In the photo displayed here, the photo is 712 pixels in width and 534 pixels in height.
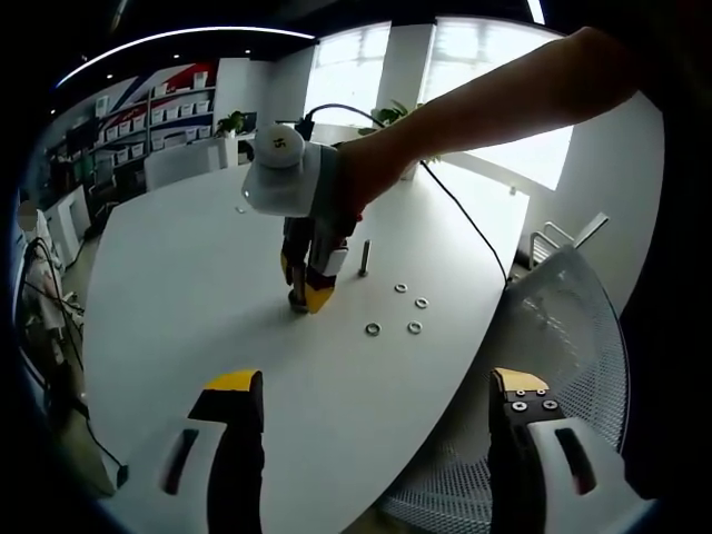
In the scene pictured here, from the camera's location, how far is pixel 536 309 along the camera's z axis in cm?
33.6

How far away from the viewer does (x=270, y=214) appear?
0.581 feet

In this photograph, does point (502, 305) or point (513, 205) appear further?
point (513, 205)

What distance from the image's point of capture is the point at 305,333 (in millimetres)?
268

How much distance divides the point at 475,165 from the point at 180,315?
278.4 cm

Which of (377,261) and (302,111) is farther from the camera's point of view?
(302,111)

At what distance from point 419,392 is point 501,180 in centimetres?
262.2

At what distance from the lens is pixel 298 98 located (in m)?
3.521

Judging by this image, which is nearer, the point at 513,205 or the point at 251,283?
the point at 251,283

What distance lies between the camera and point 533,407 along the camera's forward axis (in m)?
0.064

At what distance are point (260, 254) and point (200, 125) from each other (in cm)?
501.0

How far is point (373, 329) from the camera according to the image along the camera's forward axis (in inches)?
11.34

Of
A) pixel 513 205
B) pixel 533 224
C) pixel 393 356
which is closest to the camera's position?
pixel 393 356

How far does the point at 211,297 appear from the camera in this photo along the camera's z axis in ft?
0.928

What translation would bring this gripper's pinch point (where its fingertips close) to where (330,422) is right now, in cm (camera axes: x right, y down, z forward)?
(-3.8, 8.1, 7.1)

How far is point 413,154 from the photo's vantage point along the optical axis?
0.627ft

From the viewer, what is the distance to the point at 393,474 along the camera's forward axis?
0.490 feet

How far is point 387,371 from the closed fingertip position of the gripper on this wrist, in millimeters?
137

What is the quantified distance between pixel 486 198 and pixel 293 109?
4.464 metres

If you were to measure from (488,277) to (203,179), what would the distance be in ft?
3.500

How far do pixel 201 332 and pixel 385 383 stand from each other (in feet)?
0.751

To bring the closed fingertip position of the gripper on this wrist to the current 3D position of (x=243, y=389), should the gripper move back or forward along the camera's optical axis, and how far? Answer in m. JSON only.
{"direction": "back", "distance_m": 0.033}

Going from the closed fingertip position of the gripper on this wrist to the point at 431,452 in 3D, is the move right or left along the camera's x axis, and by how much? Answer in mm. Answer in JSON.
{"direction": "right", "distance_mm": 55}

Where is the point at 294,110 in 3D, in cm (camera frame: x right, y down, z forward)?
(-146.4, -321.0, 371.4)

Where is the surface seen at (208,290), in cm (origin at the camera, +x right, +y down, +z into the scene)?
(-23.6, 2.7, 29.2)

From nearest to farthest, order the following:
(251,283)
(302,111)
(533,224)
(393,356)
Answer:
(393,356), (251,283), (533,224), (302,111)

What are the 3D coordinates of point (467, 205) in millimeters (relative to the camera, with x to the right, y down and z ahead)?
(387, -261, 832)
